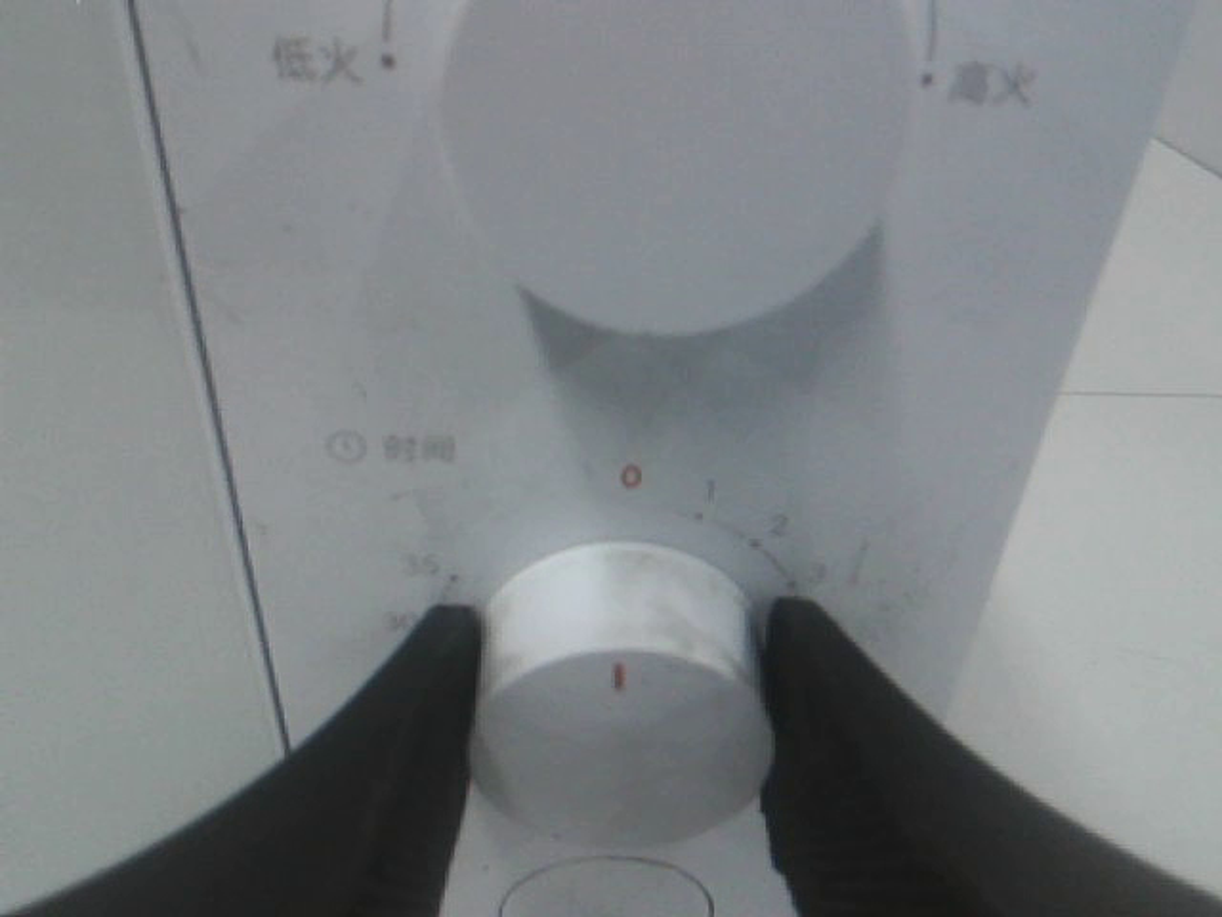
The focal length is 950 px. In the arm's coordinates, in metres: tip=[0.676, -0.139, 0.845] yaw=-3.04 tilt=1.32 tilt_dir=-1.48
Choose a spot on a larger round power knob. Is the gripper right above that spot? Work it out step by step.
Larger round power knob: pixel (669, 155)
Where the gripper would land: (612, 670)
Gap right in the image ≈ -0.001 m
Gap up in the image ≈ -0.008 m (measured in the arm's xy plane; from this camera angle, the point appears above the landing spot)
Image right, in the arm's axes = (cos(yaw), sin(yaw)) = (cos(-3.04), sin(-3.04)) = (-0.995, -0.101)
Image up, in the arm's axes = (-sin(yaw), cos(yaw)) = (0.101, -0.995)
Move = gap right * image right + gap up * image up = -0.001 * (-0.995, -0.101) + (-0.008) * (0.101, -0.995) = (0.000, 0.008) m
Target = tip + move = (0.676, -0.139) + (0.000, 0.008) = (0.676, -0.131) m
Length of the move = sqrt(0.000^2 + 0.008^2) = 0.008 m
Lined up (within 0.02 m)? 0.008 < 0.02, so yes
